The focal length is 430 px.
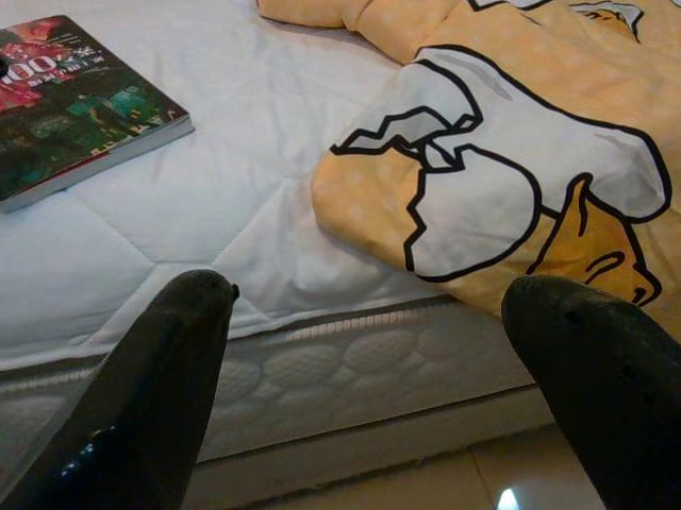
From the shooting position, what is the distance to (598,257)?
346 millimetres

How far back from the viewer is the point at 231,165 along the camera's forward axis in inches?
12.87

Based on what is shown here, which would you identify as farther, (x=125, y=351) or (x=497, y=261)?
(x=497, y=261)

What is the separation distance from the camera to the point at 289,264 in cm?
31.2

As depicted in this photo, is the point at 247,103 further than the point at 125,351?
Yes

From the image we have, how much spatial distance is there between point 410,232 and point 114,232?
20.2cm

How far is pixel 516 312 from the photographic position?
9.4cm

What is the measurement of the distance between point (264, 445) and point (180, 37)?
1.412ft

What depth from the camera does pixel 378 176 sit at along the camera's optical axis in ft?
1.034

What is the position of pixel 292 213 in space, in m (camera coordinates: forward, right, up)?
(0.318, -0.034, 0.029)

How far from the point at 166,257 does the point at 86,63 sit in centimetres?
20.7

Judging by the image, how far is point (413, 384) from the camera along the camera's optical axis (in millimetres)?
438

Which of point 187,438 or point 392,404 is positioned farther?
point 392,404

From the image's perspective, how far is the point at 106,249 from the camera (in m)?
0.288

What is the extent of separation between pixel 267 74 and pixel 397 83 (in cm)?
12.6

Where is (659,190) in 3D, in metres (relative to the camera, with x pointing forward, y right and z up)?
(0.331, 0.246, 0.048)

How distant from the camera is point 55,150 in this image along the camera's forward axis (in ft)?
0.997

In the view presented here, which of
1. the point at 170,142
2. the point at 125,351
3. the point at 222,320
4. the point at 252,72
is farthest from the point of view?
the point at 252,72

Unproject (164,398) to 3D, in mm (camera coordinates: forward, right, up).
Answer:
(64, -26, -22)

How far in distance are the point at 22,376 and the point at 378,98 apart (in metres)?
0.327

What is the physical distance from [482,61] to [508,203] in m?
0.132

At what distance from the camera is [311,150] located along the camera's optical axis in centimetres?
34.2

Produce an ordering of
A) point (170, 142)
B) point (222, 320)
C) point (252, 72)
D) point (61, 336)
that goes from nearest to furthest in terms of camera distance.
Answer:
1. point (222, 320)
2. point (61, 336)
3. point (170, 142)
4. point (252, 72)
